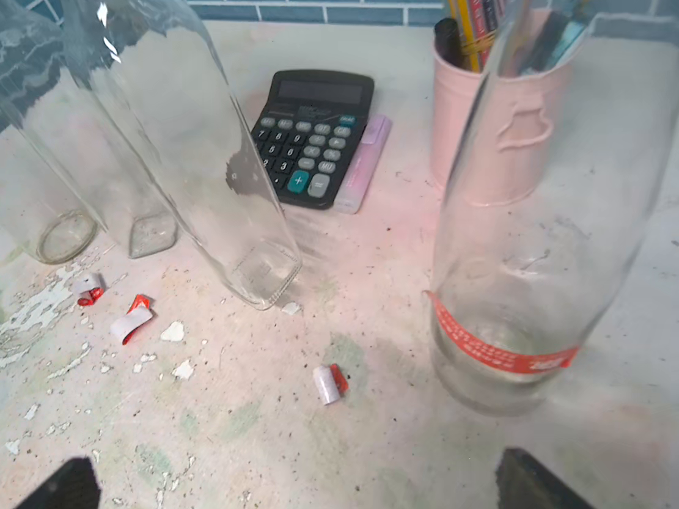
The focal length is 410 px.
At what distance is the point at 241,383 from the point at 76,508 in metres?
0.23

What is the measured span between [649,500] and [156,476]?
291mm

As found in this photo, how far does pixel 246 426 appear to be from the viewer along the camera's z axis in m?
0.29

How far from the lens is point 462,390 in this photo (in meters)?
0.27

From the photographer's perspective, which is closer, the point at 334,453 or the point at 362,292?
the point at 334,453

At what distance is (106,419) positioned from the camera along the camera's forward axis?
0.30 meters

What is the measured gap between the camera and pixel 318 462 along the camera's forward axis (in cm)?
27.2

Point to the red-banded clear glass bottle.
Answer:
(550, 236)

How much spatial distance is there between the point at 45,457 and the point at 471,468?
0.986ft

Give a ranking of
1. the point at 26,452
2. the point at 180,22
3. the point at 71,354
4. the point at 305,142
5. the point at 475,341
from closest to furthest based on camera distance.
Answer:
the point at 180,22, the point at 475,341, the point at 26,452, the point at 71,354, the point at 305,142

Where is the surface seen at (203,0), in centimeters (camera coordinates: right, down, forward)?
(-24.1, -41.7, 68.0)

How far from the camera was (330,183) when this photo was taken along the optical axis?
393mm

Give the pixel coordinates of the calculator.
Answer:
[312,135]

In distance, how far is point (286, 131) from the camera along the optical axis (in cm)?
42.9

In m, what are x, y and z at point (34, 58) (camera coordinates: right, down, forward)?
(-0.205, -0.123, 0.246)

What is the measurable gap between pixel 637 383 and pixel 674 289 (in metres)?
0.07

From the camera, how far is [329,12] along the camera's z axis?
617 millimetres

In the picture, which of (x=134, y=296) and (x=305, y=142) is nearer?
(x=134, y=296)

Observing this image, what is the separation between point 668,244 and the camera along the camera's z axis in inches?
13.04
